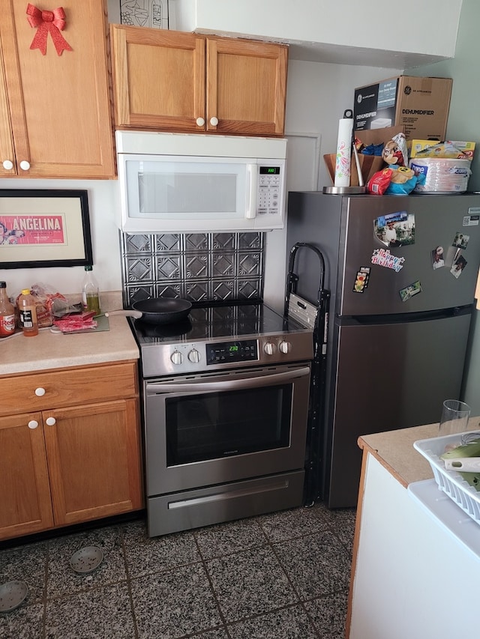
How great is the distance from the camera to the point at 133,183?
77.5 inches

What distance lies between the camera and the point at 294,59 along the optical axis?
243 cm

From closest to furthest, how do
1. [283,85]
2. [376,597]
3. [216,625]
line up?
[376,597] → [216,625] → [283,85]

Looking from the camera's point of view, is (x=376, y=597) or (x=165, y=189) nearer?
(x=376, y=597)

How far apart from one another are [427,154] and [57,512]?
230 cm

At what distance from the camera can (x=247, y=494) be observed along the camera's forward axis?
7.54 ft

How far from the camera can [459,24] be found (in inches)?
88.9

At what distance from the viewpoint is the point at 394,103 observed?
92.4 inches

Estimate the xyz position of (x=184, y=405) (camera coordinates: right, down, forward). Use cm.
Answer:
(-24, 37, 208)

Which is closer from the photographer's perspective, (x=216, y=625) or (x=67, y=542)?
(x=216, y=625)

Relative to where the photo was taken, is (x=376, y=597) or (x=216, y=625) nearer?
(x=376, y=597)

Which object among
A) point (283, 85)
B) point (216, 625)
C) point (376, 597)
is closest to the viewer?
point (376, 597)

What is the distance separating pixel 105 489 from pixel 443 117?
7.92ft

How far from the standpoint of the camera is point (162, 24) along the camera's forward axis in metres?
2.22

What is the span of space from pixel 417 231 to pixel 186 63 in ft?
3.94

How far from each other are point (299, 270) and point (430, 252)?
2.15 ft

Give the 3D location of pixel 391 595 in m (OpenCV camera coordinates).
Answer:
(0.41, 0.75, 1.30)

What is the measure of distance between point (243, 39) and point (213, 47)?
144mm

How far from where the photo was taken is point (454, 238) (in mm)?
2160

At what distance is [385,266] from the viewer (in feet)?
6.83

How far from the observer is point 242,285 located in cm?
268

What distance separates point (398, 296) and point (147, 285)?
1.24 metres

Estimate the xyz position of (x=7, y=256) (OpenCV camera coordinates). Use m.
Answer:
(-1.09, -0.30, 2.26)
